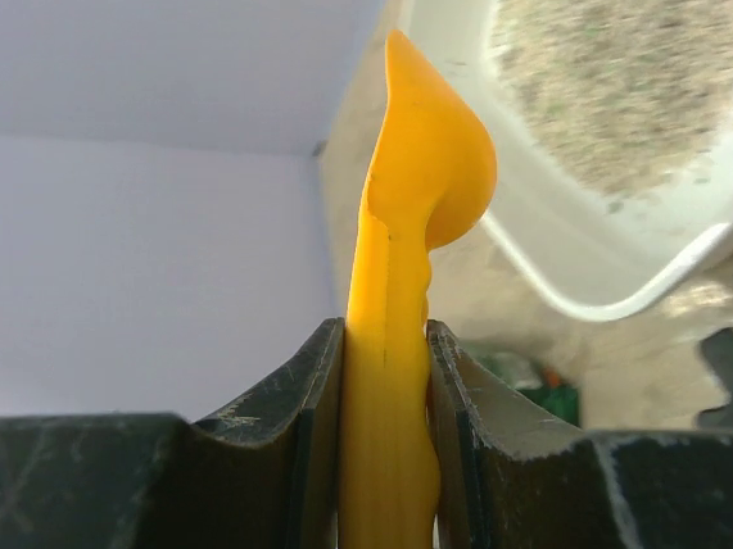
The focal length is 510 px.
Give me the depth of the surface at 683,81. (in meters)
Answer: 0.275
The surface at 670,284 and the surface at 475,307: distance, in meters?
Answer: 0.293
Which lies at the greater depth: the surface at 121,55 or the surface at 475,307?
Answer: surface at 121,55
